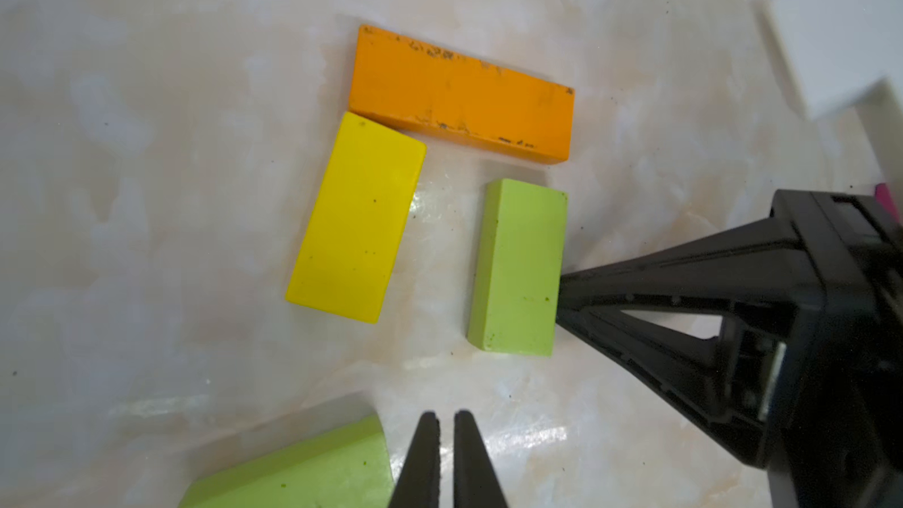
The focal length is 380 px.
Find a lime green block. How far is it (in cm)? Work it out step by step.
Position in the image: (519, 267)
Opposite edges: (476, 262), (561, 273)
Span in pixels = √((561 − 476)² + (273 − 262)²) = 86 px
Physical span ≈ 3.3 cm
Distance = focal length × physical span ÷ span in pixels = 380 × 3.3 ÷ 86 = 14.6 cm
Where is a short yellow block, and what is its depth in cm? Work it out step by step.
Position in the image: (358, 220)
Opposite edges: (314, 205), (403, 232)
Span in pixels = √((403 − 314)² + (232 − 205)²) = 93 px
Physical span ≈ 2.9 cm
Distance = focal length × physical span ÷ span in pixels = 380 × 2.9 ÷ 93 = 11.8 cm
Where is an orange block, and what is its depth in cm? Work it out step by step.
Position in the image: (463, 92)
Opposite edges: (354, 68), (571, 134)
Span in pixels = √((571 − 354)² + (134 − 68)²) = 227 px
Physical span ≈ 8.5 cm
Distance = focal length × physical span ÷ span in pixels = 380 × 8.5 ÷ 227 = 14.2 cm
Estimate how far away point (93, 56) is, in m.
0.117
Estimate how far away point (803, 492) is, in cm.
9.8
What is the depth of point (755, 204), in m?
0.203
